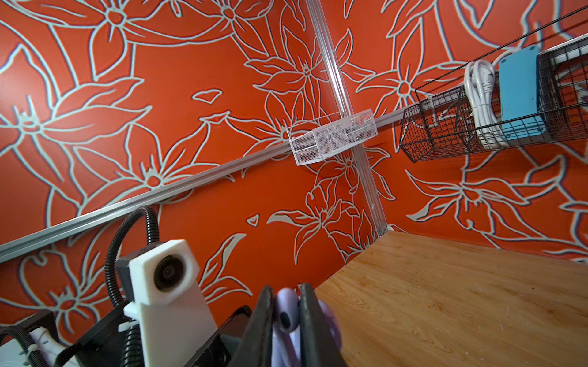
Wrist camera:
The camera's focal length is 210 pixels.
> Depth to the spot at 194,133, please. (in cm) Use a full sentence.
The z-distance from the camera to the spot at 194,133 is 57.4 centimeters.
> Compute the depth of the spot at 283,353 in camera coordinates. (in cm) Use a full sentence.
Measured from the camera, the spot at 283,353 is 9.6 centimeters away.
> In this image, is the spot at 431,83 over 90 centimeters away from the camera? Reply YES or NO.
NO
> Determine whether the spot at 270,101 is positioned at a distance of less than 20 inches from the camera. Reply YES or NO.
NO
